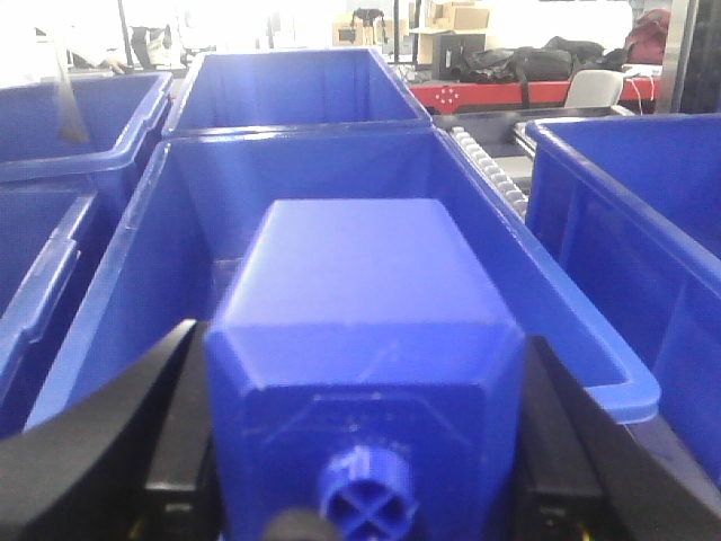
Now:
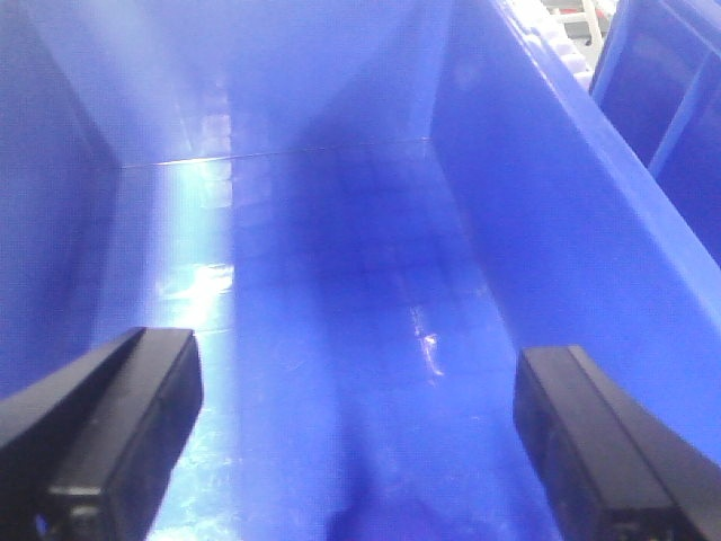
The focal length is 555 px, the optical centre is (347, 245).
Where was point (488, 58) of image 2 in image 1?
[449, 185]
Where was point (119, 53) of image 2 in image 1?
[227, 186]
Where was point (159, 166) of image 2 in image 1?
[239, 259]
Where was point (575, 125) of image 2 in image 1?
[488, 208]
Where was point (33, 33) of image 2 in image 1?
[180, 172]
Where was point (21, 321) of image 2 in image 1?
[169, 326]
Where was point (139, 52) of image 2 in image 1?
[239, 185]
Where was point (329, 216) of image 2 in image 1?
hidden
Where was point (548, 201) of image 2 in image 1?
[482, 254]
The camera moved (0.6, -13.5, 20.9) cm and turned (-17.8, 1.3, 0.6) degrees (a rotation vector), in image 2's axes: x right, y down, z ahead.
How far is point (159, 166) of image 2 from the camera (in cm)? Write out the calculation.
Match in image 1: (239, 259)
Lens distortion: small
Without the rotation = (239, 259) rotated by (17.8, -1.3, -0.6) degrees = (220, 83)
Disparity in y = 83 - 166 = -83 px
Pixels from centre = 83 - 245 = -162 px
Depth = (focal length * move down - pixels from centre * move ahead) / disparity = (555 * (-13.5) - (-162) * 20.9) / (-83) = (-7492.5 - (-3385.8)) / (-83) = -4106.7 / (-83) = 49.5 cm
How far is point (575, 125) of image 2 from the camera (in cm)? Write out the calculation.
Match in image 1: (488, 208)
Lens distortion: small
Without the rotation = (488, 208) rotated by (17.8, -1.3, -0.6) degrees = (483, 24)
Disparity in y = 24 - 125 = -101 px
Pixels from centre = 24 - 245 = -221 px
Depth = (focal length * move down - pixels from centre * move ahead) / disparity = (555 * (-13.5) - (-221) * 20.9) / (-101) = (-7492.5 - (-4618.9)) / (-101) = -2873.6 / (-101) = 28.5 cm
